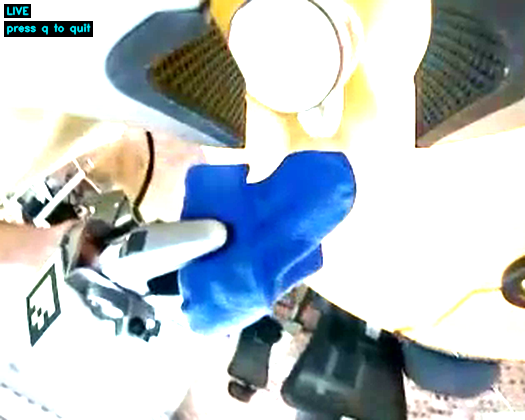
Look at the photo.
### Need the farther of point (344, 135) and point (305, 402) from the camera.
point (305, 402)

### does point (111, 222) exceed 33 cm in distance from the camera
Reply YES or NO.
NO

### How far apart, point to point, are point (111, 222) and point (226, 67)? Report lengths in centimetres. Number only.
18.7

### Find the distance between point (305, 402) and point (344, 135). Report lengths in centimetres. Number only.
81.3

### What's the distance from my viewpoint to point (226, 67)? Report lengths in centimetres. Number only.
9.0

